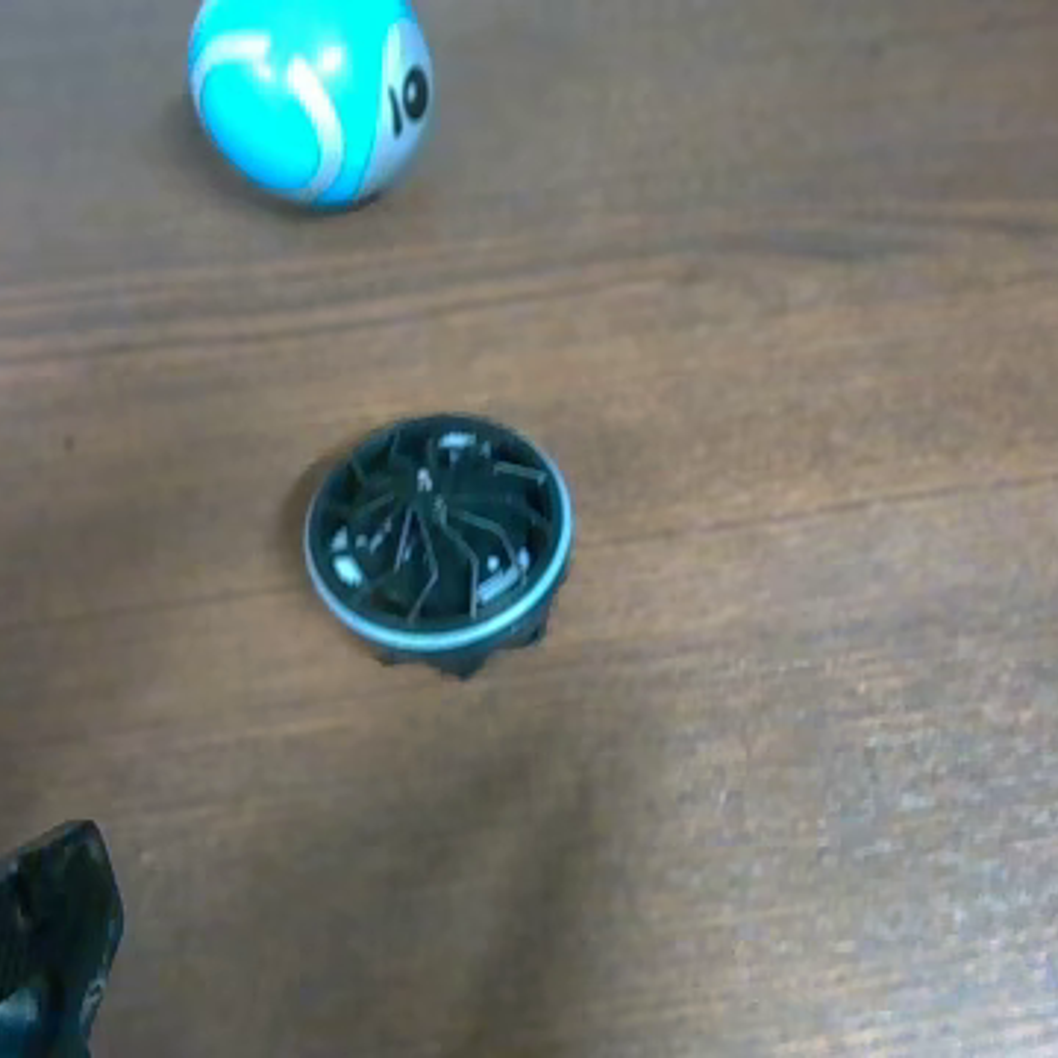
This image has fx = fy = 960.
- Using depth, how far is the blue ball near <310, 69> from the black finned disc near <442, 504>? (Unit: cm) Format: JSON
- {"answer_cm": 11.1}
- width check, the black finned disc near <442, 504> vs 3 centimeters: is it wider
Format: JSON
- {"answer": true}
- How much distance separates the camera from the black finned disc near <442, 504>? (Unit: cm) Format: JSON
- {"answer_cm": 18.9}
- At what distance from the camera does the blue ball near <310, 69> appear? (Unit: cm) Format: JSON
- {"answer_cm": 21.9}
